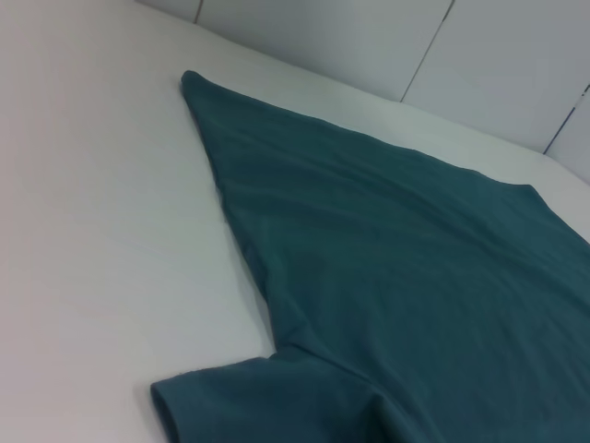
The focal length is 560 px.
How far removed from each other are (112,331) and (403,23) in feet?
2.809

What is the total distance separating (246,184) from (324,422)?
0.237 m

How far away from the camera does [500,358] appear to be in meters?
0.384

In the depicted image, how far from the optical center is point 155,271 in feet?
1.015

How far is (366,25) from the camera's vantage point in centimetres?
95.0

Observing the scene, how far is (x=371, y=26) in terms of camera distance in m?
0.954

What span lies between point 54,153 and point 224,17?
0.583 meters

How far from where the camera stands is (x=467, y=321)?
1.355 feet

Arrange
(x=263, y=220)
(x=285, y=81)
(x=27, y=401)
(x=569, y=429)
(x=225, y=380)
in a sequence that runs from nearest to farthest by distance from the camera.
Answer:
1. (x=27, y=401)
2. (x=225, y=380)
3. (x=569, y=429)
4. (x=263, y=220)
5. (x=285, y=81)

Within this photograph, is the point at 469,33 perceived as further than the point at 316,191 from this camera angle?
Yes

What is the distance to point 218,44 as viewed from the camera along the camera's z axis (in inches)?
33.03

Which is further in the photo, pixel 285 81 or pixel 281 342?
pixel 285 81

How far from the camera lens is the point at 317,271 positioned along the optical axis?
0.381 metres

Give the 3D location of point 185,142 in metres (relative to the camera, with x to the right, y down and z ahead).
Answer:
(-0.089, -0.071, 0.483)

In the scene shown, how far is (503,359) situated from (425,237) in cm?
15.6

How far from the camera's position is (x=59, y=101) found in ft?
1.467

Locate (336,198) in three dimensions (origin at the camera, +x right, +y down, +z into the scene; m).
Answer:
(0.043, -0.024, 0.512)

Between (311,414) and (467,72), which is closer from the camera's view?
(311,414)

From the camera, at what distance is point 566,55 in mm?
1097

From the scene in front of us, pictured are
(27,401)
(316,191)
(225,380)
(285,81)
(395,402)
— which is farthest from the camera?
(285,81)

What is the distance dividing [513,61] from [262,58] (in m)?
0.501

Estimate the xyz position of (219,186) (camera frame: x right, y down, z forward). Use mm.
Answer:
(-54, -30, 435)

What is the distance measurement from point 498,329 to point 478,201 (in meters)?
0.297
